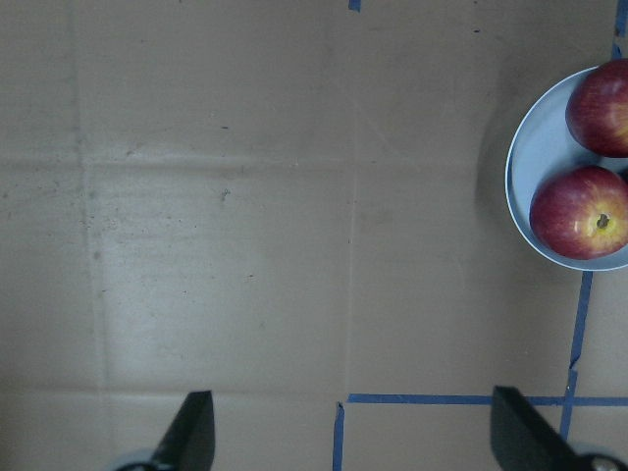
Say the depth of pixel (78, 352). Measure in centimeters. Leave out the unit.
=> 45.5
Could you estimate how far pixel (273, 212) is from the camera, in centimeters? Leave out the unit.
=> 42.9
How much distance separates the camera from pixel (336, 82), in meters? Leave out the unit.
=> 0.407
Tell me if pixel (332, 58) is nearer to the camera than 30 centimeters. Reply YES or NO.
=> NO
